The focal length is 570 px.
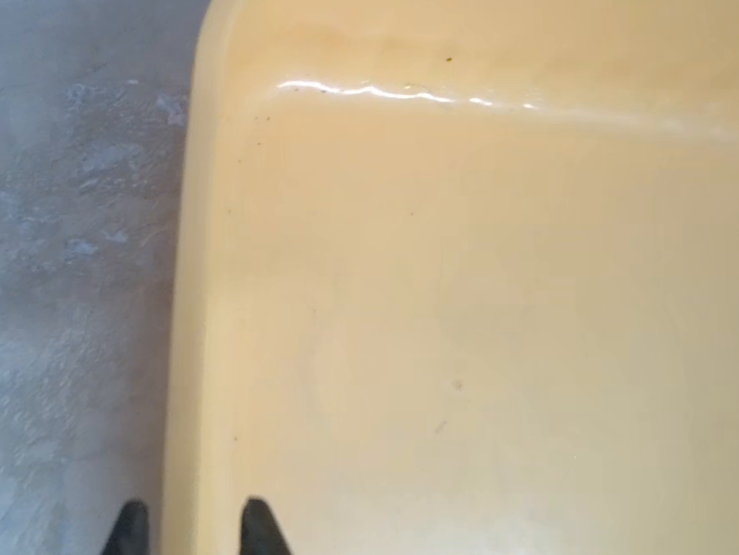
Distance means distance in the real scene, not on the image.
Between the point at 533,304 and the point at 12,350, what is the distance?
0.590 feet

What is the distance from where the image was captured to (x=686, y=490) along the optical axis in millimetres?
245

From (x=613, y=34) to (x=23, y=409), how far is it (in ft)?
0.73

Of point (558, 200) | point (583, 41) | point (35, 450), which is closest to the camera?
point (35, 450)

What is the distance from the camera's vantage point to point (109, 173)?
0.595ft

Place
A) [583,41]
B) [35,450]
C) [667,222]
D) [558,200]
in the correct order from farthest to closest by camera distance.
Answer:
[667,222]
[558,200]
[583,41]
[35,450]

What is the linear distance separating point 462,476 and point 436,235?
0.07 metres

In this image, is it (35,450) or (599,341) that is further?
(599,341)

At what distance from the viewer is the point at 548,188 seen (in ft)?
0.76

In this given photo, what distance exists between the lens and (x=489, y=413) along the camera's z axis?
0.21m

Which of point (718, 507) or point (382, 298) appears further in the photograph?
point (718, 507)

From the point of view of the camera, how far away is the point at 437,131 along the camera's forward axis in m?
0.21

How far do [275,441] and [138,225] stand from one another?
0.267ft

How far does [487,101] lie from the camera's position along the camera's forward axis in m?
0.22

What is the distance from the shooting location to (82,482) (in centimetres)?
17.3

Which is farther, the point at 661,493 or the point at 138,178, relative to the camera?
the point at 661,493

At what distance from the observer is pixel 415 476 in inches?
7.97

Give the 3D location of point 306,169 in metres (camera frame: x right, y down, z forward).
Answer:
(-0.023, -0.035, 0.197)

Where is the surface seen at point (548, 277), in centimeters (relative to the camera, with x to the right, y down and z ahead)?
(5.9, -0.2, 22.8)

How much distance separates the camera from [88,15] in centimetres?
18.1

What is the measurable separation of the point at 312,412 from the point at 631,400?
0.12 metres

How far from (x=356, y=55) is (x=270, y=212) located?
57 millimetres

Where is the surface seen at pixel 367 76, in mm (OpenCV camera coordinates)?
(-2, -66, 198)
